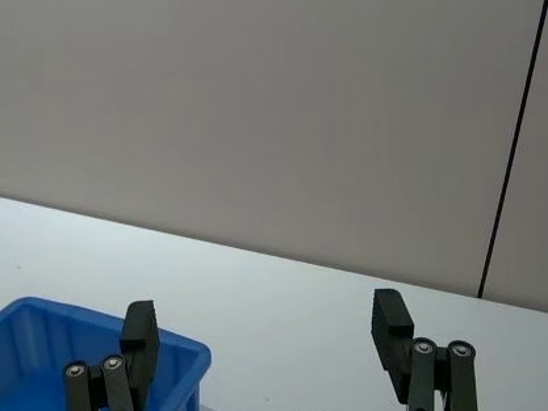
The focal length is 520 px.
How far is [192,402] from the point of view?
0.380 metres

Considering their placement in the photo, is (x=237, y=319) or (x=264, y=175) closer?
(x=237, y=319)

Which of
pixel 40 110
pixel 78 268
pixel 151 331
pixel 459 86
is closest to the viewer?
pixel 151 331

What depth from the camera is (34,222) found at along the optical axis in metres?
0.684

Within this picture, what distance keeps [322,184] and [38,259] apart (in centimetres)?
34.9

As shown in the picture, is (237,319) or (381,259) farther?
(381,259)

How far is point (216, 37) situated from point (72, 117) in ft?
0.770

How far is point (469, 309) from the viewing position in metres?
0.558

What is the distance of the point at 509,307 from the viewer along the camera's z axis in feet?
1.848

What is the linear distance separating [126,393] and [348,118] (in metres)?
0.459

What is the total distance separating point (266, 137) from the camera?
1.935 ft

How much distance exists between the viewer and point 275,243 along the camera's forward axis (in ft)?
2.111

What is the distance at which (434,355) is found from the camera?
145mm

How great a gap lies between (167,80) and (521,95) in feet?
1.233

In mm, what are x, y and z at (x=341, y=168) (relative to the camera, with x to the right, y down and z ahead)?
(74, -41, 578)

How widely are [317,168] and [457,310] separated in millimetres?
211

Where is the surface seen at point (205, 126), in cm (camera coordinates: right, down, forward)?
(-8.1, -9.4, 60.7)

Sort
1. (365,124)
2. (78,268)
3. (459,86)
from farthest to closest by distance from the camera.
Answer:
1. (78,268)
2. (365,124)
3. (459,86)

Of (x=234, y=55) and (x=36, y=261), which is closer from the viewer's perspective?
(x=234, y=55)

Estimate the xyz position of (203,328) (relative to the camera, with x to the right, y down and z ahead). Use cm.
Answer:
(-7.1, 12.2, 51.6)

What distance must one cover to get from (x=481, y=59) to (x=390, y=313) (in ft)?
1.333

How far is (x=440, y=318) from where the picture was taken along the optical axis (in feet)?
1.782

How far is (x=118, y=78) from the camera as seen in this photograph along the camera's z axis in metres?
0.615
